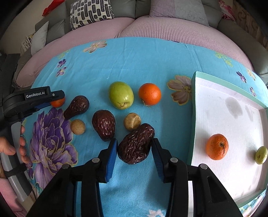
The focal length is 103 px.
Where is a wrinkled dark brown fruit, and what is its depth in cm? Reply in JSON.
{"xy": [135, 143], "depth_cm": 11.5}
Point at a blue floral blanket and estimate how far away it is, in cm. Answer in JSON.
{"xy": [142, 63], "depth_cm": 21.0}
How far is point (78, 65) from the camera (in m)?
0.24
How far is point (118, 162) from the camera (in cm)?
13.2
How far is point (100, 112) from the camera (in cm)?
13.8
